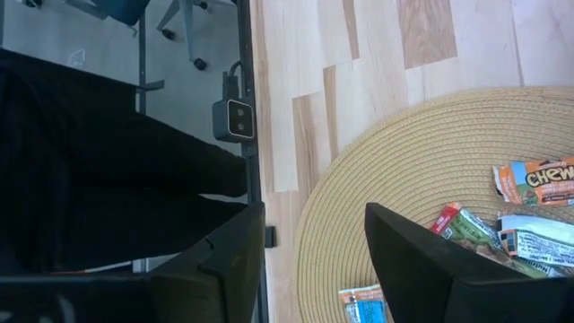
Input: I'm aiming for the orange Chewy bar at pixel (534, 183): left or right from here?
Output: Right
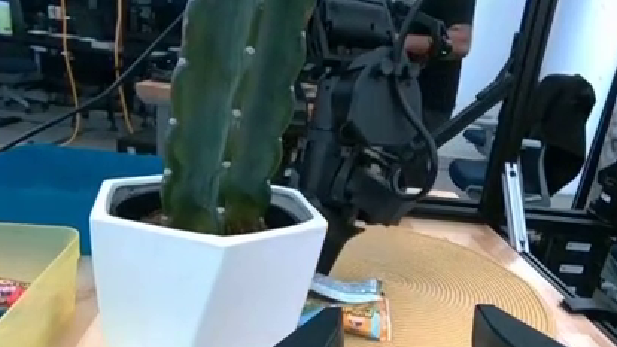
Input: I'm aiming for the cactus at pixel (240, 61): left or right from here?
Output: Left
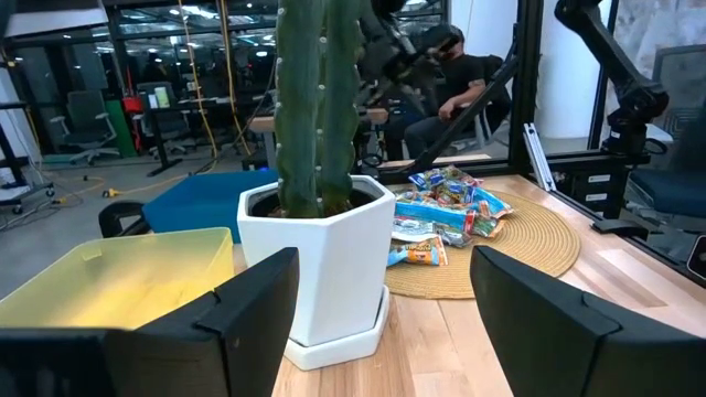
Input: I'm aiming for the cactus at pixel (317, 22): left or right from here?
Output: Left
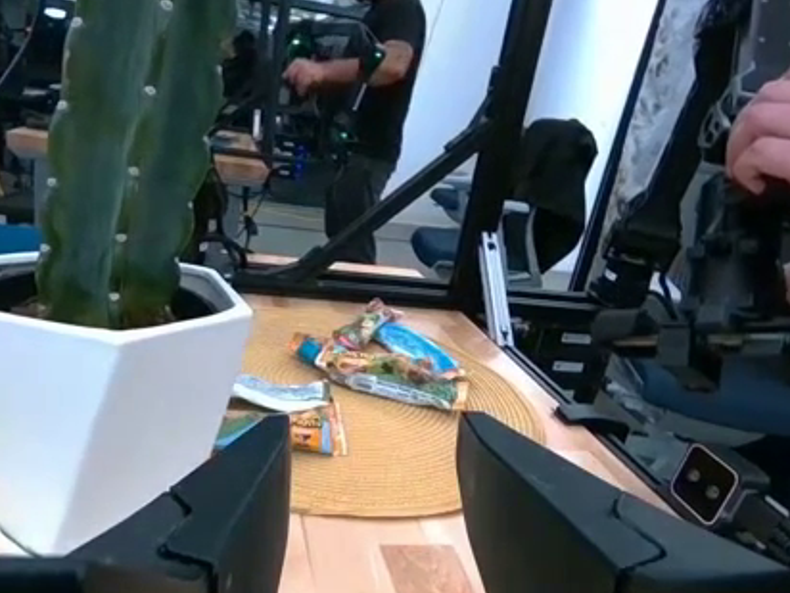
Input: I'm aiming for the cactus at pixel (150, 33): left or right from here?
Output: Left
